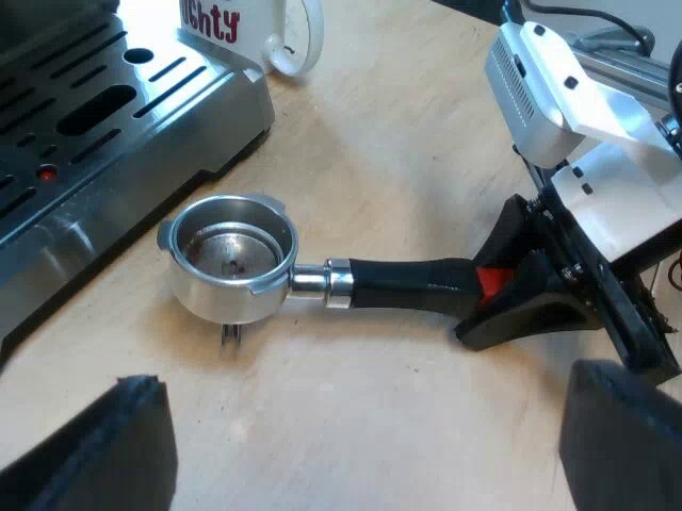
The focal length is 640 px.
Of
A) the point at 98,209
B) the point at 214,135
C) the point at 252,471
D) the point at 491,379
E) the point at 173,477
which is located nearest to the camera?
the point at 173,477

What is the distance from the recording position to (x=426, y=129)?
1.645 ft

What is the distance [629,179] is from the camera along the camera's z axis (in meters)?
0.282

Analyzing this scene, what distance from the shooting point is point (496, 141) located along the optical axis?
502 millimetres

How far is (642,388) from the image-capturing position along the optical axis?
0.102m

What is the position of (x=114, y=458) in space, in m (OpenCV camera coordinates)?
(-0.034, 0.027, 0.094)

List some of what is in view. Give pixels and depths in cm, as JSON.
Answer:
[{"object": "white mug", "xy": [272, 27], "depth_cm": 49.1}, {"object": "metal holder", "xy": [229, 256], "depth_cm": 33.3}]

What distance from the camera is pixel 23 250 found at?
0.311 metres

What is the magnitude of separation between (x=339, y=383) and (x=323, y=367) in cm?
1.3

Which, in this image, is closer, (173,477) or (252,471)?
(173,477)

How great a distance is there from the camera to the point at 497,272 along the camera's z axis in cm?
35.0

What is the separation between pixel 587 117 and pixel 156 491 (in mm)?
219

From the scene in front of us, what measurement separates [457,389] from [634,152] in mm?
155

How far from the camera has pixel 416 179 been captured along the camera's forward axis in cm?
46.2

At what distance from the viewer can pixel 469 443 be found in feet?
1.098

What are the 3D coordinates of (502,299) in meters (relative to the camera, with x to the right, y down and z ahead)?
(0.079, 0.015, 0.334)

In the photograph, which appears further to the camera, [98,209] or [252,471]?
[98,209]
